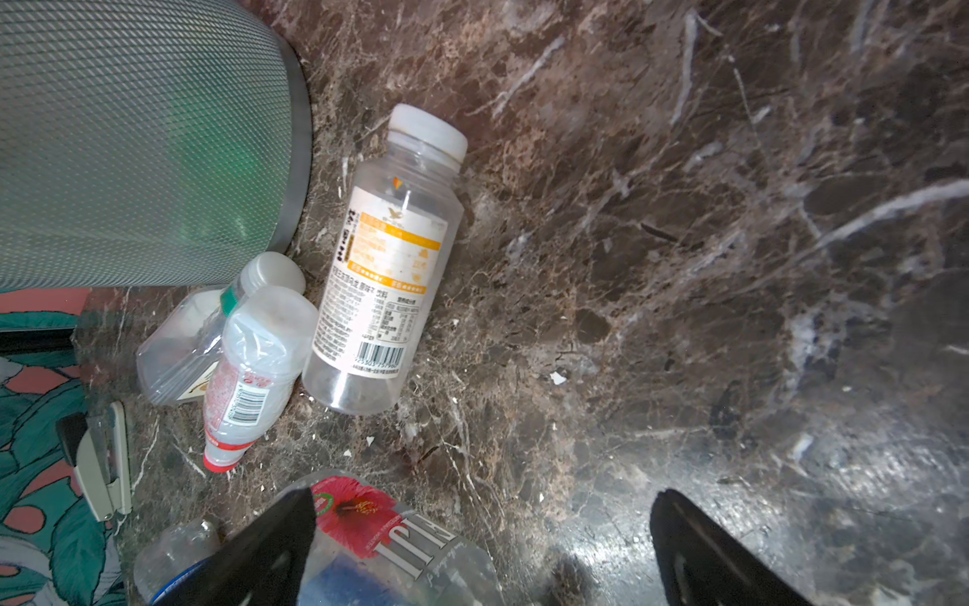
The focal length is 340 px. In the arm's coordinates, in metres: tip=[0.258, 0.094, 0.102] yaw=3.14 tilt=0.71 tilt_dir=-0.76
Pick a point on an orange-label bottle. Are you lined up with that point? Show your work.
Orange-label bottle: at (385, 263)
Going straight down, the gripper lands at: (572, 419)
Error right in the picture ≈ -0.074 m
Error up in the picture ≈ 0.073 m
Picture right, in the arm's axes = (cos(yaw), sin(yaw)) = (cos(3.14), sin(3.14)) = (-1.000, 0.002)
Picture up, in the arm's axes = (-sin(yaw), cos(yaw)) = (-0.002, -1.000)
Move = error right · picture right + error up · picture up = -0.074 · (-1.000, 0.002) + 0.073 · (-0.002, -1.000) = (0.074, -0.073) m
Target = tip + move = (0.258, 0.094) + (0.074, -0.073) = (0.332, 0.021) m
Distance to move = √(0.074² + (-0.073)²) = 0.104 m
Lined up (within 0.02 m)? 0.104 ≥ 0.02, so no
